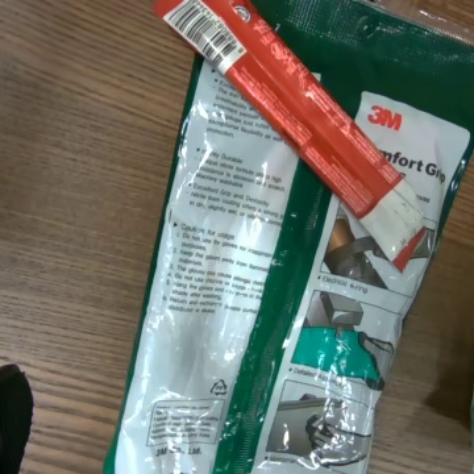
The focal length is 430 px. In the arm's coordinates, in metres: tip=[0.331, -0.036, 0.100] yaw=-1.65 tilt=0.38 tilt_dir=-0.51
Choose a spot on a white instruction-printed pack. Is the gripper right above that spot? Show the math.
White instruction-printed pack: at (281, 296)
Spot straight below the gripper: (233, 286)
Gap right in the picture ~ 0.022 m
Gap up in the picture ~ -0.006 m
Picture right, in the arm's axes = (cos(yaw), sin(yaw)) = (cos(-1.65), sin(-1.65)) = (-0.079, -0.997)
Picture up, in the arm's axes = (-sin(yaw), cos(yaw)) = (0.997, -0.079)
Move = gap right * picture right + gap up * picture up = 0.022 * (-0.079, -0.997) + (-0.006) * (0.997, -0.079) = (-0.008, -0.021) m
Goal = tip + move = (0.331, -0.036) + (-0.008, -0.021) = (0.323, -0.057) m
Distance to move = sqrt((-0.008)**2 + (-0.021)**2) = 0.022 m
Lined up (within 0.02 m)? 0.022 >= 0.02, so no
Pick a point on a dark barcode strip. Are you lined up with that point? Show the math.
Dark barcode strip: at (194, 20)
Spot straight below the gripper: (233, 286)
Gap right in the picture ~ -0.017 m
Gap up in the picture ~ 0.111 m
Picture right, in the arm's axes = (cos(yaw), sin(yaw)) = (cos(-1.65), sin(-1.65)) = (-0.079, -0.997)
Picture up, in the arm's axes = (-sin(yaw), cos(yaw)) = (0.997, -0.079)
Move = gap right * picture right + gap up * picture up = -0.017 * (-0.079, -0.997) + 0.111 * (0.997, -0.079) = (0.112, 0.008) m
Goal = tip + move = (0.331, -0.036) + (0.112, 0.008) = (0.443, -0.028) m
Distance to move = sqrt(0.112**2 + 0.008**2) = 0.112 m
Lined up (within 0.02 m)? 0.112 >= 0.02, so no
